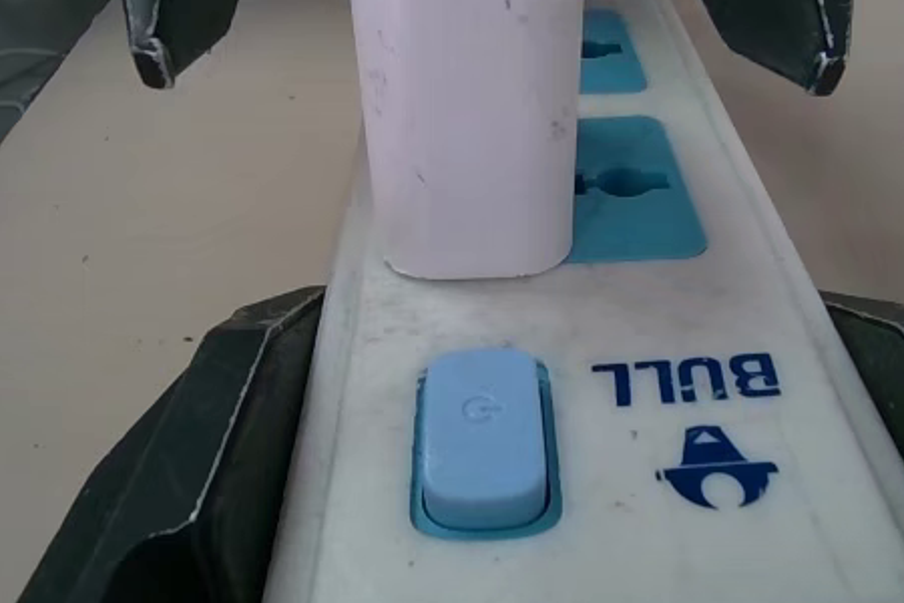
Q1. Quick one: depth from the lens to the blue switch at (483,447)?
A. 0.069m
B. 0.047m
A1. A

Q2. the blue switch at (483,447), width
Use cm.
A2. 1.1cm

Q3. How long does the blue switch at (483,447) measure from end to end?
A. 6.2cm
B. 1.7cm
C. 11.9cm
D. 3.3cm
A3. B

